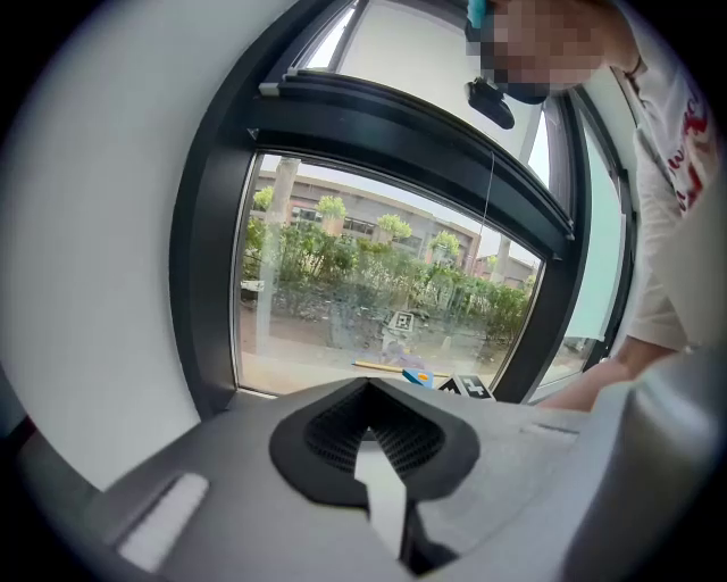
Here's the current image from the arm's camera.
what's the real distance point column 367, row 209 to point column 249, row 318
Don't use digits.

Three hundred fifty-six millimetres.

Locate any pane with one point.

column 365, row 284

